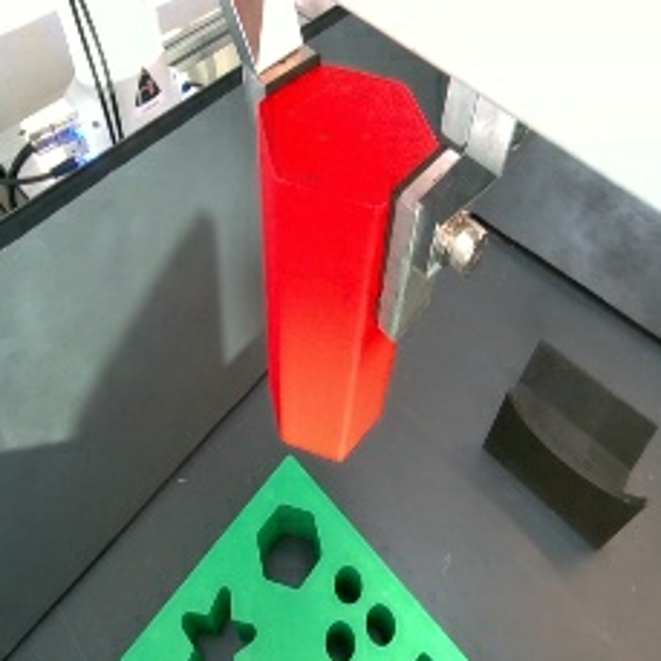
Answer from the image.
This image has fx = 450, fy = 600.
**Question:** Depth of the spot at pixel 116,365 from the viewer (meters)? Digits only.
**Answer:** 0.402

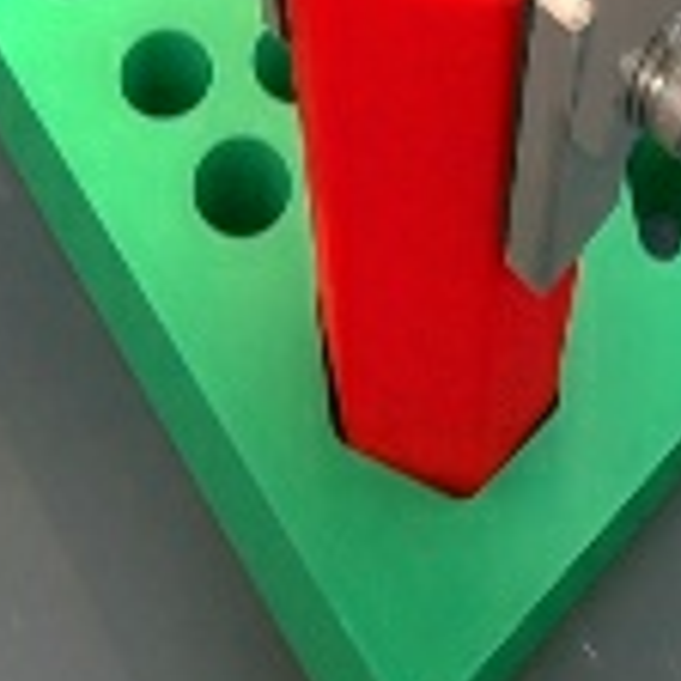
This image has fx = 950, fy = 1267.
**Question:** Depth of the spot at pixel 276,361 from the viewer (meters)? Digits only.
**Answer:** 0.197

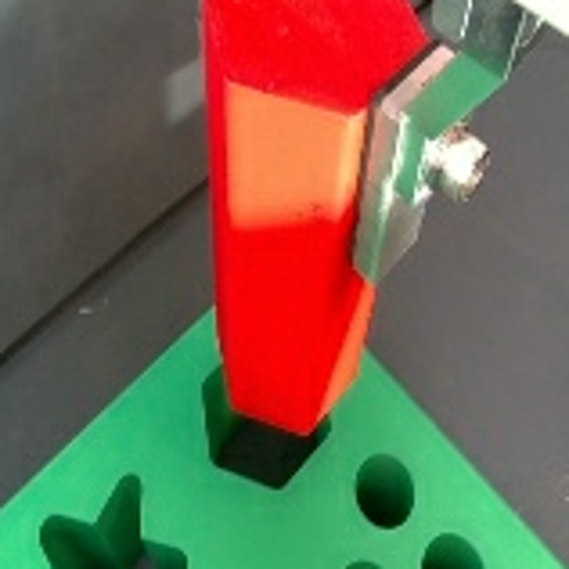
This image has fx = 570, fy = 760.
**Question:** Depth of the spot at pixel 160,1 from the viewer (meters)? Digits only.
**Answer:** 0.330

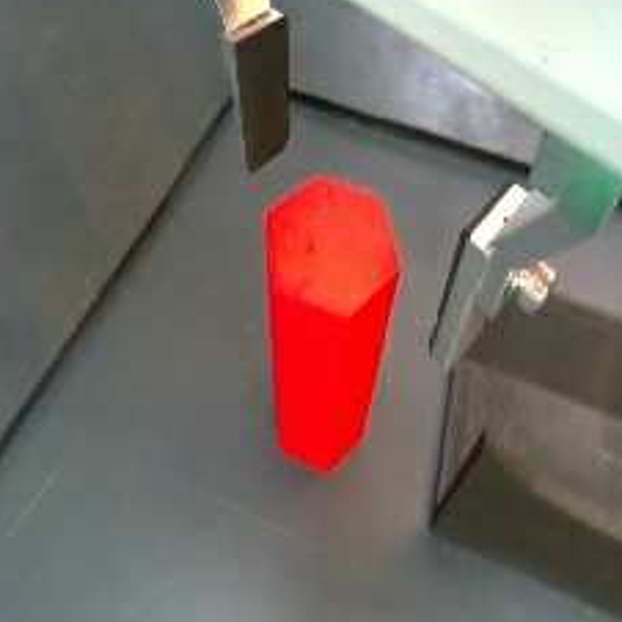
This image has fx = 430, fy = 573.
**Question:** Depth of the spot at pixel 97,331 from the viewer (meters)? Digits only.
**Answer:** 0.253

